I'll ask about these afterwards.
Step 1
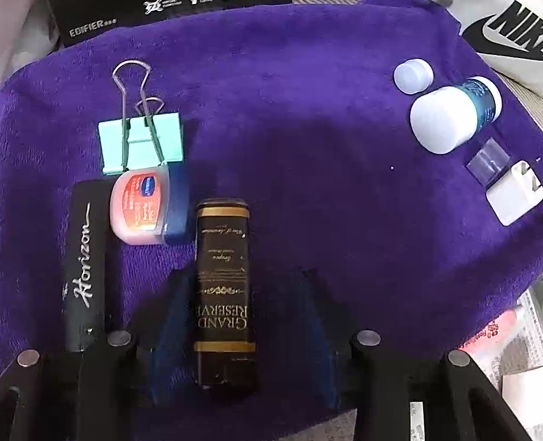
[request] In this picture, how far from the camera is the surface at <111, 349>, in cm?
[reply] 6.8 centimetres
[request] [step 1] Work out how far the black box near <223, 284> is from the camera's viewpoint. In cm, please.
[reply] 11.7 centimetres
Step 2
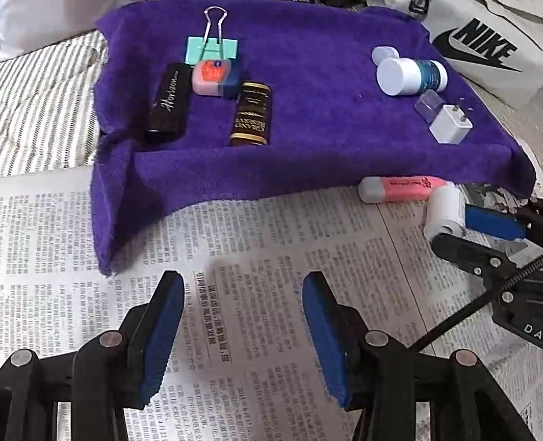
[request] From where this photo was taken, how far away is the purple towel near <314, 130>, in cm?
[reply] 21.8 centimetres
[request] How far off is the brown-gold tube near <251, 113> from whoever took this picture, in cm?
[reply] 19.9 centimetres
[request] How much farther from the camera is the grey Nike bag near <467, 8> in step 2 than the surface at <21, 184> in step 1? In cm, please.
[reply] 14.7 centimetres
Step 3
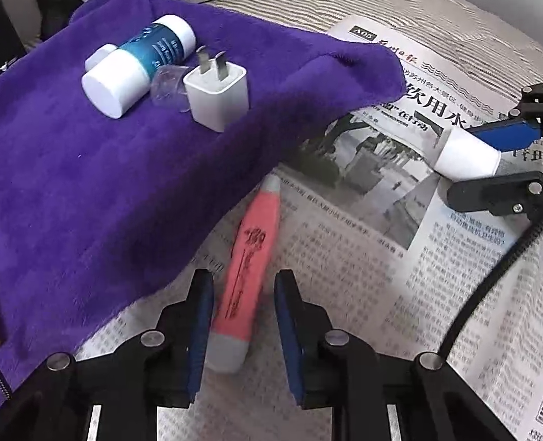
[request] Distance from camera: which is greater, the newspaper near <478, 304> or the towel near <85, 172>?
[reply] The towel
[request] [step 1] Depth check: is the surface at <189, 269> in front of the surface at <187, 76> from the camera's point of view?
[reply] Yes
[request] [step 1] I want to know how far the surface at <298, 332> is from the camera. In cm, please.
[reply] 12.2 centimetres
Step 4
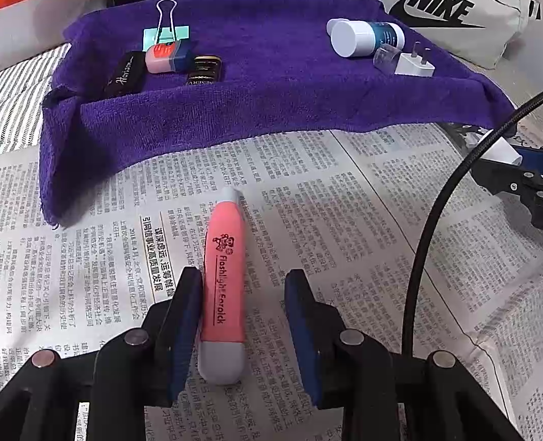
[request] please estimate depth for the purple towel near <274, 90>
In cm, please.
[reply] 15.9 centimetres
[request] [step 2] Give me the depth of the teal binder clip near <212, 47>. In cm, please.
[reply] 22.5 centimetres
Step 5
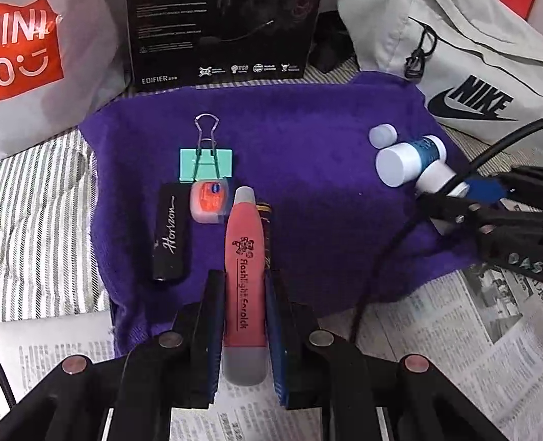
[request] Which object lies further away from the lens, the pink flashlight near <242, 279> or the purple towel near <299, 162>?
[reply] The purple towel
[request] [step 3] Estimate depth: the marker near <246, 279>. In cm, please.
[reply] 12.0 centimetres
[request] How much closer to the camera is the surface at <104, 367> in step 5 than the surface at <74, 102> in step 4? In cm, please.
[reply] 5.7 centimetres
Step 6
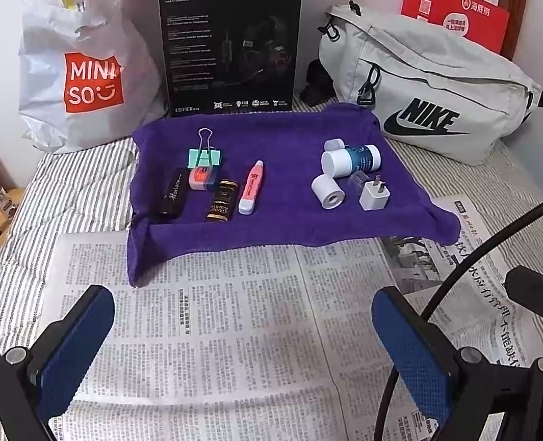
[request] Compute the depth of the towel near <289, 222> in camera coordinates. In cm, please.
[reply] 30.8 centimetres
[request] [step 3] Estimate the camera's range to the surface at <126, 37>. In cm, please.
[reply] 20.8 centimetres
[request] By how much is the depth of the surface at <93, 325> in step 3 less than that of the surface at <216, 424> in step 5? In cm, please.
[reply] 4.7 centimetres
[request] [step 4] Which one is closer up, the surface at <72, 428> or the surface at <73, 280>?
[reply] The surface at <72, 428>
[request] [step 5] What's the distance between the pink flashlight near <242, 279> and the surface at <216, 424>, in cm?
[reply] 10.6 centimetres
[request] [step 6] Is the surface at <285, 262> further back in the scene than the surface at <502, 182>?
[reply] No
